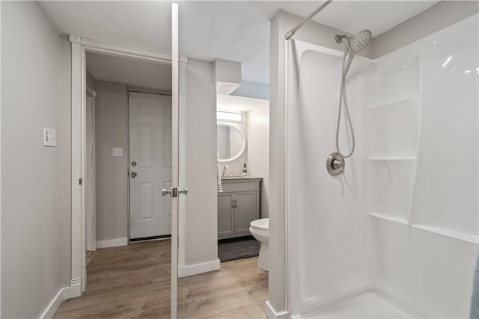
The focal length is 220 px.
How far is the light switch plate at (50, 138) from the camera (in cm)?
157.9
